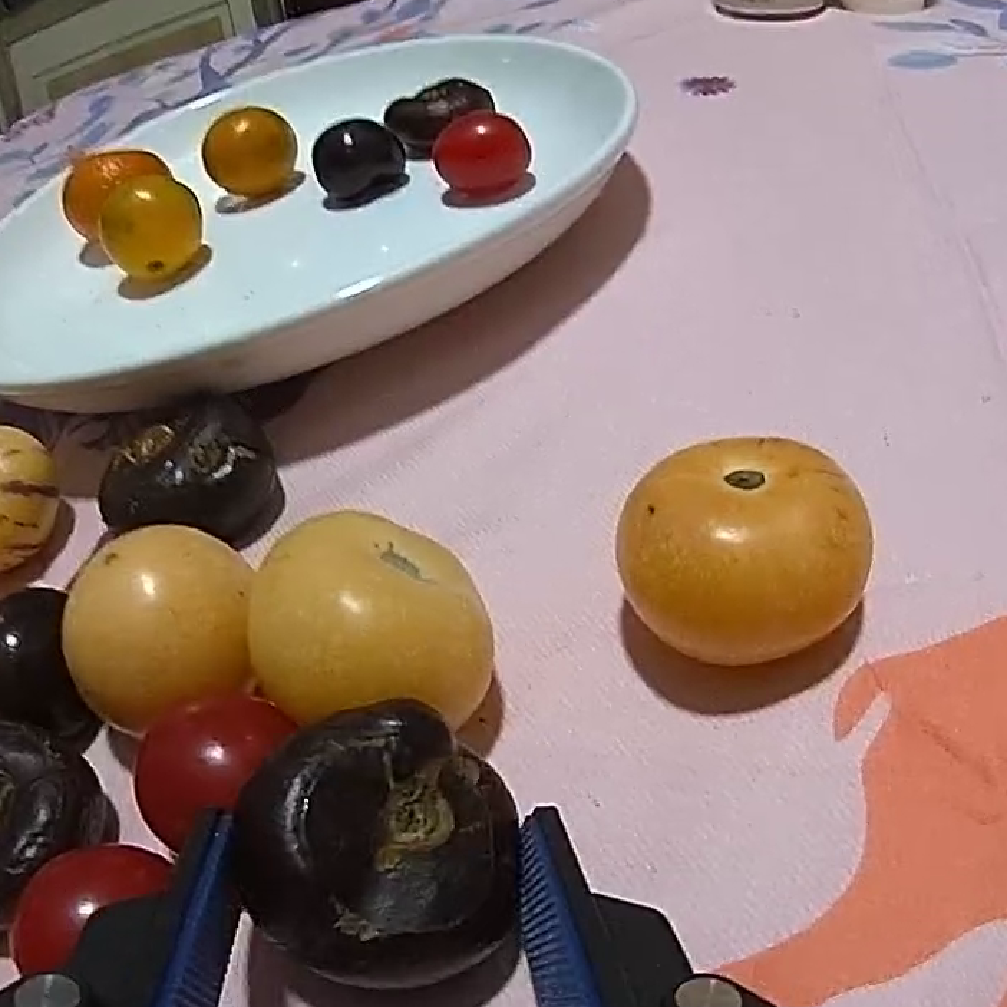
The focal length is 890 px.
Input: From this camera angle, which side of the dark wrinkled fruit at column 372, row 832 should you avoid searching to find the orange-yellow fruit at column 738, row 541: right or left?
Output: left
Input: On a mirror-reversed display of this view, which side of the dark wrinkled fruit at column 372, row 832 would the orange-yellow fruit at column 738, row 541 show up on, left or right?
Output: left
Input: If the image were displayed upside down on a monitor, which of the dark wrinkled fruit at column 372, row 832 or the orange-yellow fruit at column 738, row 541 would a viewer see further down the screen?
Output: the orange-yellow fruit
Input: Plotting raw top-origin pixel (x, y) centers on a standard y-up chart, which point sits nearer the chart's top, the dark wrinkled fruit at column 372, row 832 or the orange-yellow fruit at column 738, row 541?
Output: the dark wrinkled fruit
